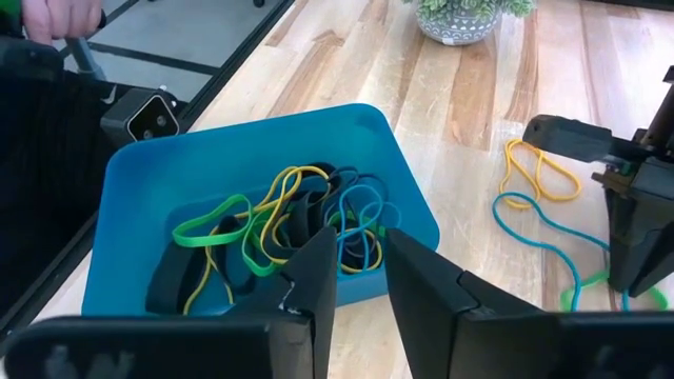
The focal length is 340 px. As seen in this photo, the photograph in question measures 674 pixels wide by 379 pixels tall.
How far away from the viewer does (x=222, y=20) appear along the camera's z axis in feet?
6.379

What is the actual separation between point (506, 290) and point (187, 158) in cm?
24.1

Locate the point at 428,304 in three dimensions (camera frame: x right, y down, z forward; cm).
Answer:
(1.9, 2.4, 7.0)

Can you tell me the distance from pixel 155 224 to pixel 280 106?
0.540ft

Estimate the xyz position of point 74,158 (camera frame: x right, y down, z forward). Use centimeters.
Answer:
(-32.4, -3.7, 42.3)

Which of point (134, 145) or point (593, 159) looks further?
point (134, 145)

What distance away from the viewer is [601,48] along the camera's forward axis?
1.321 feet

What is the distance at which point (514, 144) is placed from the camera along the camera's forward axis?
314 mm

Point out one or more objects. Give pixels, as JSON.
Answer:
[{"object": "yellow band", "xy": [539, 174]}]

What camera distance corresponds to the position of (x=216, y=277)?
0.775 feet

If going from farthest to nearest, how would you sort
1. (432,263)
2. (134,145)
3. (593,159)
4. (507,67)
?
(507,67)
(134,145)
(593,159)
(432,263)

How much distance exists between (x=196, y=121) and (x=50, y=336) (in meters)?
0.329

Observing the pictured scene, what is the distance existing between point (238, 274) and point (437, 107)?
24.4 cm

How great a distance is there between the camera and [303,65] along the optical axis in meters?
0.387

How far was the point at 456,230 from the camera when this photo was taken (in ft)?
0.864

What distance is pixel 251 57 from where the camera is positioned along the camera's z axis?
1.303ft

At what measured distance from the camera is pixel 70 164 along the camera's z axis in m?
0.419

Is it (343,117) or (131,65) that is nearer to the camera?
(343,117)
